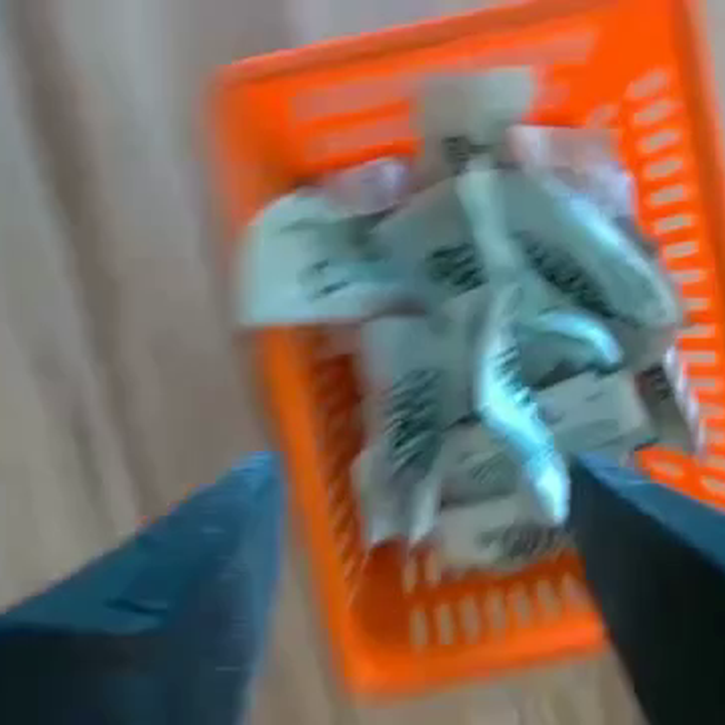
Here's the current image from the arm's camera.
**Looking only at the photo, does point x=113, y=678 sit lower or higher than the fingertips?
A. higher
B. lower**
B

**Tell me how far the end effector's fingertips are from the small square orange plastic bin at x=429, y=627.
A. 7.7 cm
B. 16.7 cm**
A

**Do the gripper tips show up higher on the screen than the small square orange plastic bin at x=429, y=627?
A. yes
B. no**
A

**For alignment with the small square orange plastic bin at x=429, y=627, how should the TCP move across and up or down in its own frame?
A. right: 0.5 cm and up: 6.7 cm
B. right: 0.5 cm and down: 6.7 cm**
B

